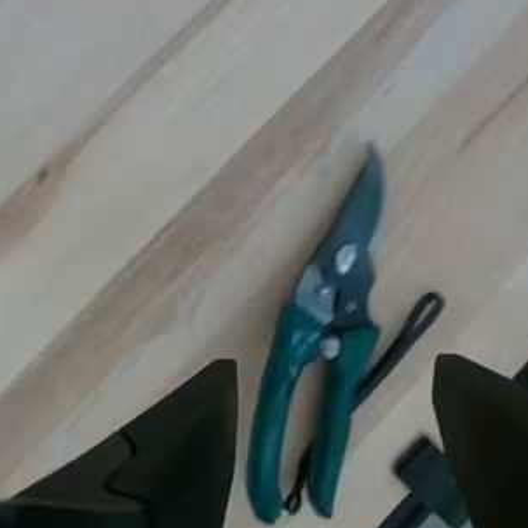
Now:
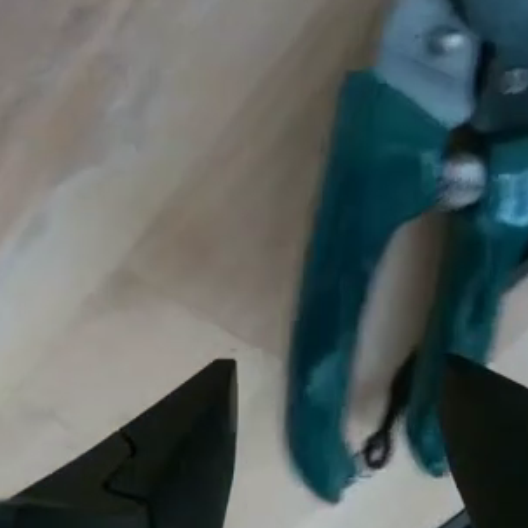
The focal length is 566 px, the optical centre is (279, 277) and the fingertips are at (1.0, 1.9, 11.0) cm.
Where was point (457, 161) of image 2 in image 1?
[328, 338]
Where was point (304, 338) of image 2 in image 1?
[257, 423]
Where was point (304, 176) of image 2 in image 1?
[260, 352]
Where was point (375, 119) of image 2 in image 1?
[293, 319]
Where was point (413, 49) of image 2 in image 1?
[309, 293]
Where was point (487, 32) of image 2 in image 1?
[337, 287]
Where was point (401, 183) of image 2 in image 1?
[305, 346]
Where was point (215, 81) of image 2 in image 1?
[224, 302]
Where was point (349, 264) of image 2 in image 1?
[280, 384]
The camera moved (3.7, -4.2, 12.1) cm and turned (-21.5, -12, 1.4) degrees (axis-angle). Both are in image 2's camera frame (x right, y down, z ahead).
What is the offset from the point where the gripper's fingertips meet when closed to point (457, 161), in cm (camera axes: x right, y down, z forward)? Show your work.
Match in image 1: (328, 338)
Lens distortion: small
With the camera's turn undone = (328, 338) rotated by (21.5, 12, -1.4) degrees = (455, 116)
Shift in y = 116 − 161 = -45 px
Pixels from centre = 116 − 277 = -161 px
Depth = (focal length × move down − pixels from centre × move ahead) / shift = (566 × (-4.2) − (-161) × 12.1) / (-45) = (-2377.2 − (-1948.1)) / (-45) = -429.1 / (-45) = 9.5 cm
Right of the camera = (x − centre x) × depth / focal length = (457 − 279) × 9.5 / 566 = 3.0 cm
Down from the camera = (y − centre y) × depth / focal length = (161 − 277) × 9.5 / 566 = -1.9 cm
Offset = (right, down, depth) − fingertips = (3.0, -1.9, 9.5) − (1.0, 1.9, 11.0) = (2.0, -3.8, -1.5) cm
Would the fingertips close on that exact spot? no
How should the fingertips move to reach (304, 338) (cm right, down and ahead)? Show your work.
Match in image 1: (257, 423)
Lens distortion: small
With the camera's turn undone = (257, 423) rotated by (21.5, 12, -1.4) degrees = (378, 206)
Shift in y = 206 − 338 = -132 px
Pixels from centre = 206 − 277 = -71 px
Depth = (focal length × move down − pixels from centre × move ahead) / shift = (566 × (-4.2) − (-71) × 12.1) / (-132) = (-2377.2 − (-859.1)) / (-132) = -1518.1 / (-132) = 11.5 cm
Right of the camera = (x − centre x) × depth / focal length = (304 − 279) × 11.5 / 566 = 0.5 cm
Down from the camera = (y − centre y) × depth / focal length = (338 − 277) × 11.5 / 566 = 1.2 cm
Offset = (right, down, depth) − fingertips = (0.5, 1.2, 11.5) − (1.0, 1.9, 11.0) = (-0.5, -0.7, 0.5) cm
Would the fingertips close on that exact spot? maybe
